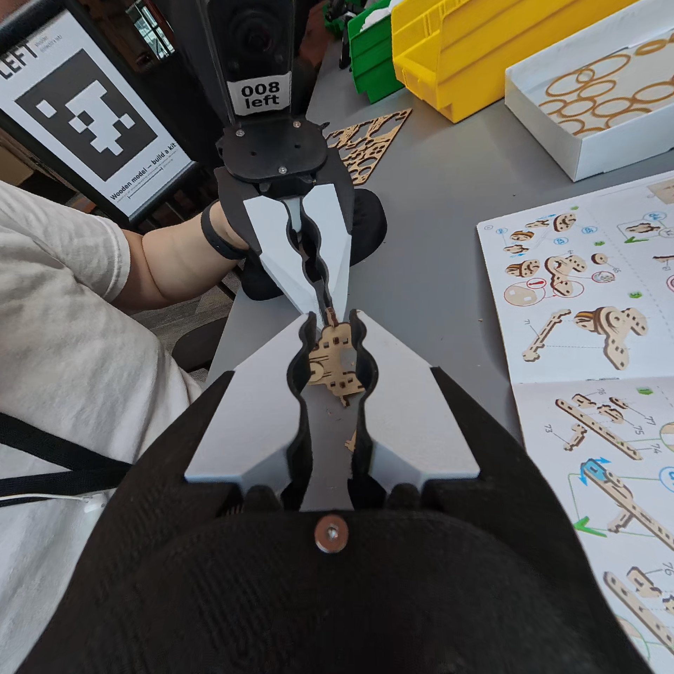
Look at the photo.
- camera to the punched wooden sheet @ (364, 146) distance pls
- 43.1 cm
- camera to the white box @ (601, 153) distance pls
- 20.8 cm
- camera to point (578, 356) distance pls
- 15.4 cm
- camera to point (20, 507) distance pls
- 17.9 cm
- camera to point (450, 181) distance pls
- 29.8 cm
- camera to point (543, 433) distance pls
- 14.2 cm
